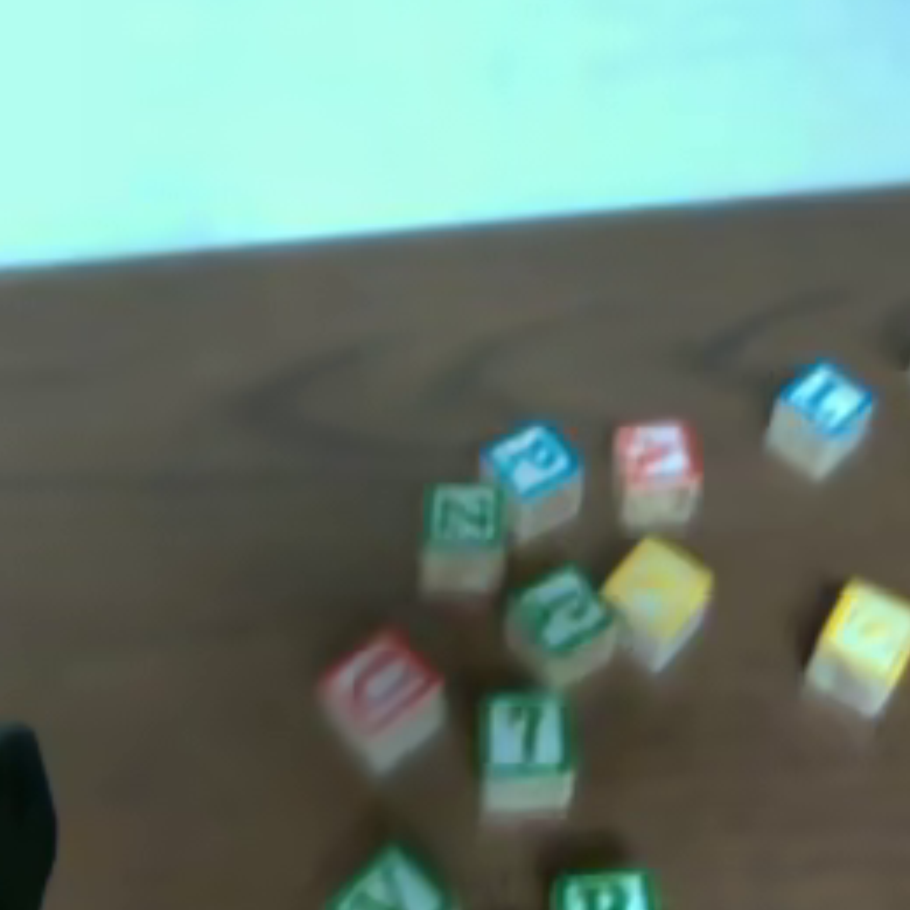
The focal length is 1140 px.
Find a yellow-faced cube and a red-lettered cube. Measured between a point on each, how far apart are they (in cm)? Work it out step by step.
Yellow-faced cube: at (659, 582), depth ≈ 41.1 cm
Red-lettered cube: at (379, 687), depth ≈ 38.0 cm
Difference across the image ≈ 10.0 cm
Depth difference = 41.1 - 38.0 = 3.1 cm
Distance = sqrt(difference across the image^2 + depth difference^2) = sqrt(10.0^2 + 3.1^2) = 10.5 cm
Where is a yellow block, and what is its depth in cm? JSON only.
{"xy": [876, 624], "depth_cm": 40.6}
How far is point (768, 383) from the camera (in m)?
0.515
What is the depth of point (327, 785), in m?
0.389
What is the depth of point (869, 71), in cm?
55.1
